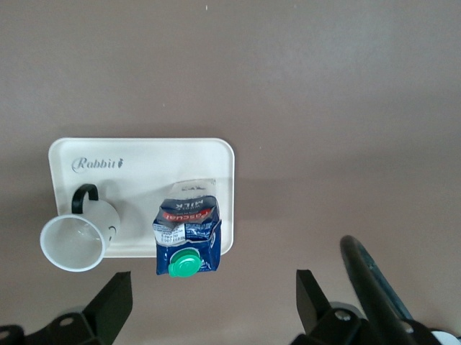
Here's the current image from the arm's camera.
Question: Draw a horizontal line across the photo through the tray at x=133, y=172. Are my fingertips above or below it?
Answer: Below.

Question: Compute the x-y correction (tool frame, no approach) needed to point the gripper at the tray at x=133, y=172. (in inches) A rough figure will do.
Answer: Left by 6 in, then up by 1 in.

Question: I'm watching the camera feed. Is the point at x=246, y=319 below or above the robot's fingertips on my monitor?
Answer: Below.

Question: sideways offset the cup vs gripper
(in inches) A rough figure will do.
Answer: Left by 10 in.

